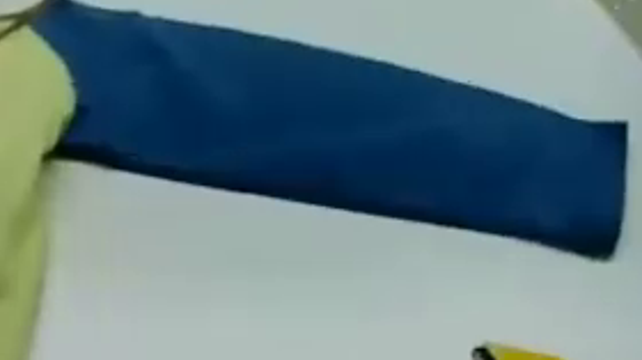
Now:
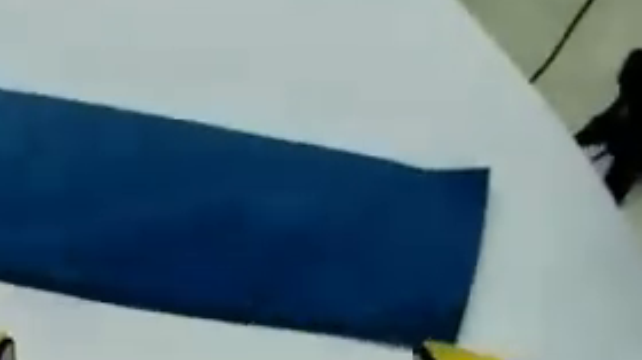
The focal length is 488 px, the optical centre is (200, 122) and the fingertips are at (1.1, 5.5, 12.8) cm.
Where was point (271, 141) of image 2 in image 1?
[435, 79]
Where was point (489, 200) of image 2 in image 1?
[628, 150]
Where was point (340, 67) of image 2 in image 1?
[485, 26]
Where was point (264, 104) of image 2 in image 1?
[420, 50]
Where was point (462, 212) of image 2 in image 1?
[608, 155]
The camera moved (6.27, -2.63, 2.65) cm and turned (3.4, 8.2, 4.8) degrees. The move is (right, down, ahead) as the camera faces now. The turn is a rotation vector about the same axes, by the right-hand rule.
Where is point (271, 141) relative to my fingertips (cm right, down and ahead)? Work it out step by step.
Match in image 1: (435, 79)
Lens distortion: too large to triangulate
Depth: about 23.7 cm
Right of the camera = (x - centre x) * depth / focal length = (271 - 200) * 23.7 / 488 = 3.4 cm
Down from the camera = (y - centre y) * depth / focal length = (141 - 122) * 23.7 / 488 = 0.9 cm
From the fingertips = (right, down, depth) - fingertips = (3.4, 0.9, 23.7) - (1.1, 5.5, 12.8) = (2.3, -4.6, 10.9) cm
Between the fingers? no
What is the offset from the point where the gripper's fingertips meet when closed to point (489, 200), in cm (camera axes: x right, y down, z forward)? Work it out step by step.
Match in image 1: (628, 150)
Lens distortion: too large to triangulate
Depth: about 18.5 cm
Right of the camera: about 12.7 cm
Down from the camera: about 3.4 cm
From the fingertips = (right, down, depth) - fingertips = (12.7, 3.4, 18.5) - (1.1, 5.5, 12.8) = (11.6, -2.1, 5.7) cm
Between the fingers? no
